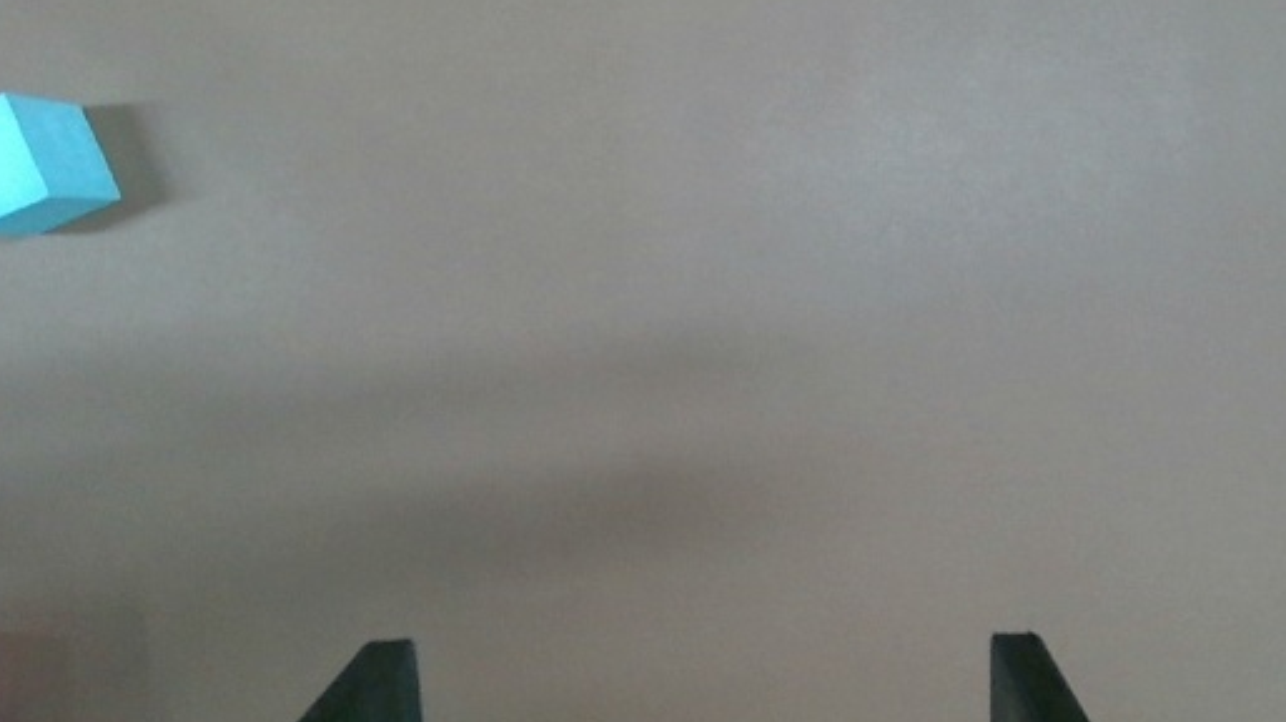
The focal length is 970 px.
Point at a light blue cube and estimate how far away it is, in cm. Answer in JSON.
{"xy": [36, 164], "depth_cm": 51.9}
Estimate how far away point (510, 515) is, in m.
0.592
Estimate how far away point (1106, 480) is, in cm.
58.3
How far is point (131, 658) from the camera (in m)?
0.603
